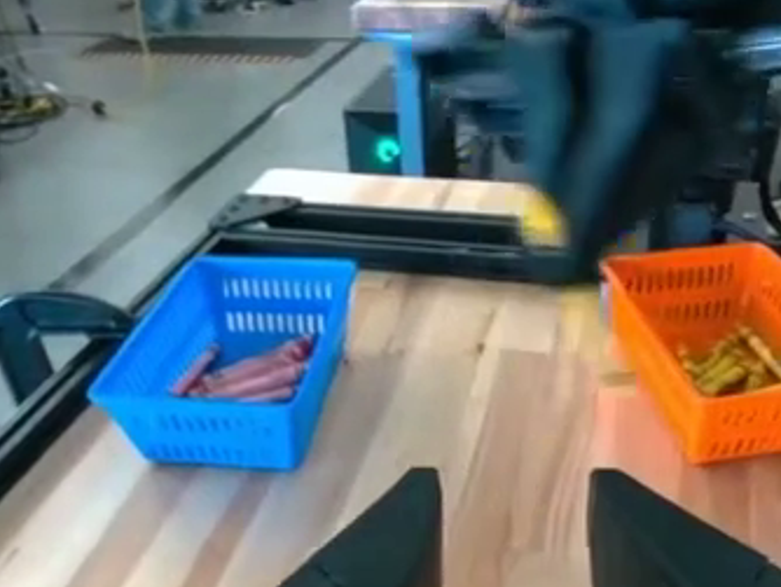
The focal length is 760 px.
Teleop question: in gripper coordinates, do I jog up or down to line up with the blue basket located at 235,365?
down
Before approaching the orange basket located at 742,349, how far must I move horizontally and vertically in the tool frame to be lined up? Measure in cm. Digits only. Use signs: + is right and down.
[17.5, 9.5]
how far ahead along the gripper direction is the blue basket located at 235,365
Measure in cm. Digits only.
36.3
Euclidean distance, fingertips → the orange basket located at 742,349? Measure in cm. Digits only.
41.9
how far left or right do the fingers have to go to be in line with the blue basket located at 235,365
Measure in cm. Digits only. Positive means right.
-15.2
